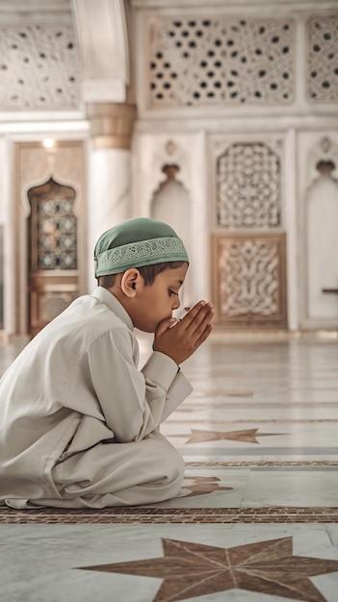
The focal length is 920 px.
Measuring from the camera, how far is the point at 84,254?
29.3 ft

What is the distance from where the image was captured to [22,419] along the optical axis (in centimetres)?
167

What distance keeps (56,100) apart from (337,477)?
749 centimetres

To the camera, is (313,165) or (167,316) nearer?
(167,316)

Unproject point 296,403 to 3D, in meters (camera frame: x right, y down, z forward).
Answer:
(0.48, 0.39, 3.46)

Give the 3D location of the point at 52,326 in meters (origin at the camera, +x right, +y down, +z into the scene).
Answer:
(-0.22, 0.05, 1.75)

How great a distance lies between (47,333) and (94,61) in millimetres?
7062

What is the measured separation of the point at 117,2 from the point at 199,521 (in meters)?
7.35

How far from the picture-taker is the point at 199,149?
28.6 ft

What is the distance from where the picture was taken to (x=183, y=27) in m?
8.83

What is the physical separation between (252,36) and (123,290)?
749 cm

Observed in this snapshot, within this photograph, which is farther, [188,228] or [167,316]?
[188,228]

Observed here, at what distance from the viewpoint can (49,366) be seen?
1.66 m

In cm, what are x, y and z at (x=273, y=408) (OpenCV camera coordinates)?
(38, 39, 333)

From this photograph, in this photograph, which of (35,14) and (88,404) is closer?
(88,404)

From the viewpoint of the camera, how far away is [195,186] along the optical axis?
8773 millimetres

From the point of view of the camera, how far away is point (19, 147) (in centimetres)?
896

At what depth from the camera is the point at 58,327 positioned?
172 cm

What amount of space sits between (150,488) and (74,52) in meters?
7.72

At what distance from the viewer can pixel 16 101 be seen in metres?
8.98

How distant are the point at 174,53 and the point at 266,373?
4.90 m
